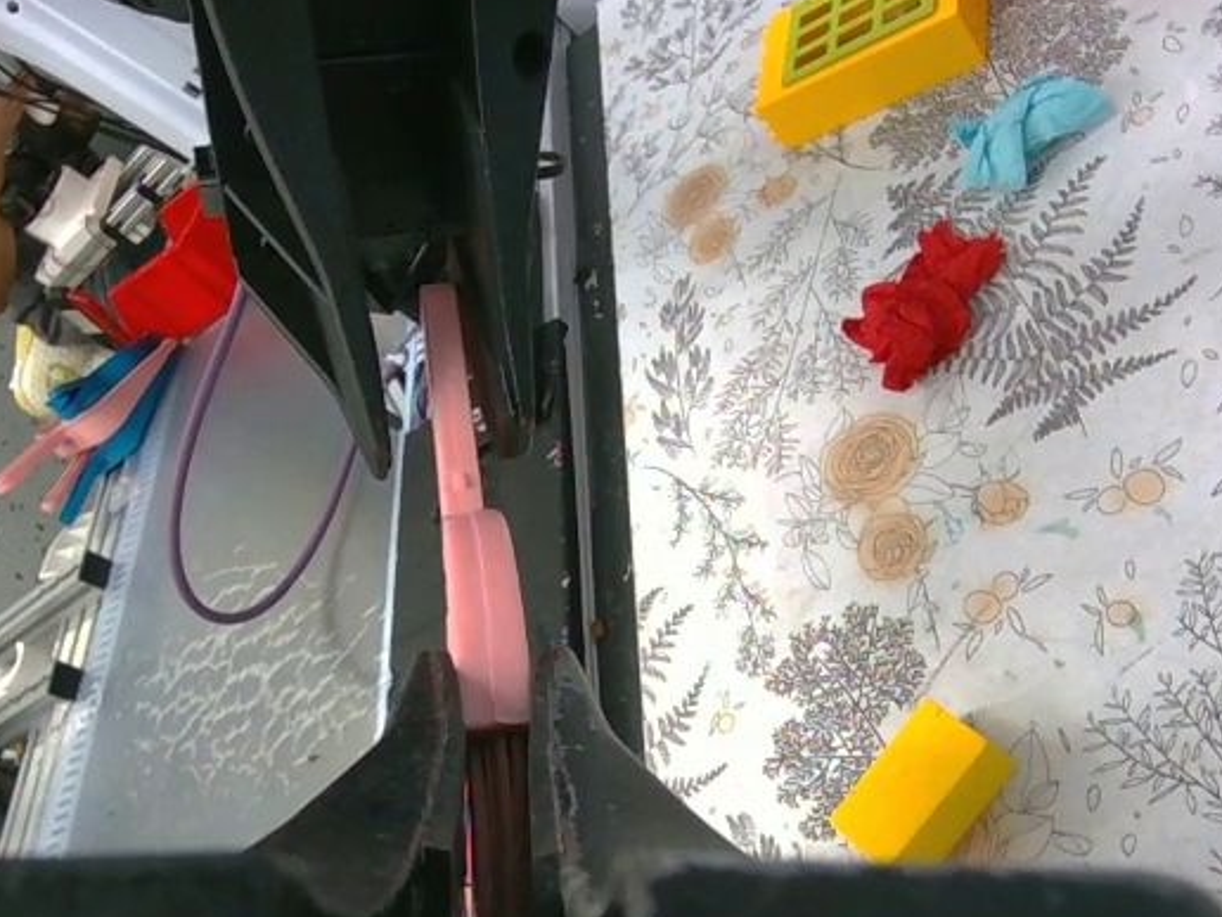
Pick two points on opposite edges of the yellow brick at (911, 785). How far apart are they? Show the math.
Physical size ≈ 3.3 cm
Edges: (878, 759), (967, 830)
Size in pixels = sqrt((967 - 878)^2 + (830 - 759)^2) = 114 px
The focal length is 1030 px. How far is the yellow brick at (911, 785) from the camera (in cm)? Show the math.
Distance = focal length * physical size / size in pixels = 1030 * 3.3 / 114 = 29.8 cm
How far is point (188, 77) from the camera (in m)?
0.493
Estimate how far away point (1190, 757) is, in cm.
28.2
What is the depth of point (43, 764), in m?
0.818
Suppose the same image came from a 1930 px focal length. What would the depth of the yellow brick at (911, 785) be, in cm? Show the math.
Distance = focal length * physical size / size in pixels = 1930 * 3.3 / 114 = 55.9 cm
